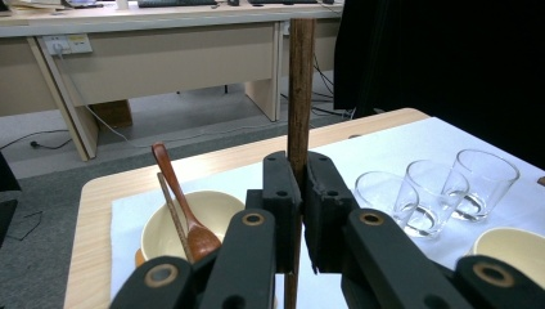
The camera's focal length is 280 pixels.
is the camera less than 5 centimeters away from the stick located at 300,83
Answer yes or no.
No
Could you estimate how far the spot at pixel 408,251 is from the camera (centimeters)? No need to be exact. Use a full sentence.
The depth of the spot at pixel 408,251 is 6 centimeters.
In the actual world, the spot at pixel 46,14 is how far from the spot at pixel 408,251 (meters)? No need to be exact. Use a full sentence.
The distance of the spot at pixel 46,14 from the spot at pixel 408,251 is about 1.71 meters.
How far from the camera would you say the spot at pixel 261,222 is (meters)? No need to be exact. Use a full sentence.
The spot at pixel 261,222 sits 0.07 meters from the camera.
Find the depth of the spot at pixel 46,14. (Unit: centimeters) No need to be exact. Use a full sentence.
The spot at pixel 46,14 lies at roughly 124 centimeters from the camera.
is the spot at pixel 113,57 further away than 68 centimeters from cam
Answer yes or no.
Yes
